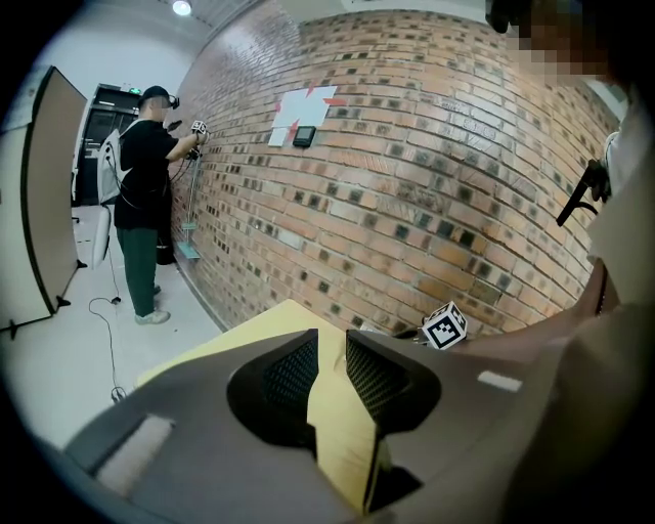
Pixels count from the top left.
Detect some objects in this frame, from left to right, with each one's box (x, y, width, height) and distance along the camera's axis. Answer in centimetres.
1. white paper sheet: [268, 127, 21, 20]; 59.3 cm
2. white fiducial marker cube: [422, 301, 46, 49]; 24.9 cm

